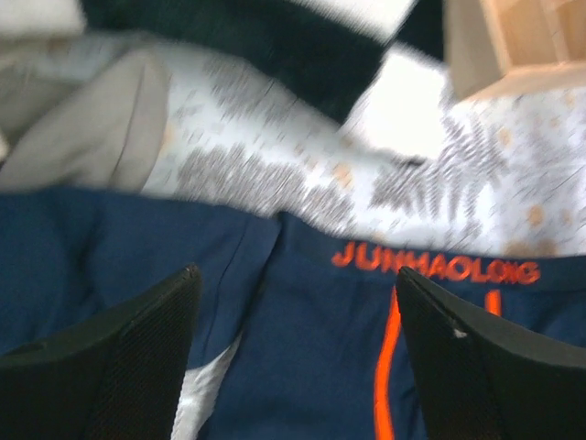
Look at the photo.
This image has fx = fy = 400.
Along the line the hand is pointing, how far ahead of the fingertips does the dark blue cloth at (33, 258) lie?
23mm

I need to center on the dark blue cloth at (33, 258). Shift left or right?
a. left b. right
a

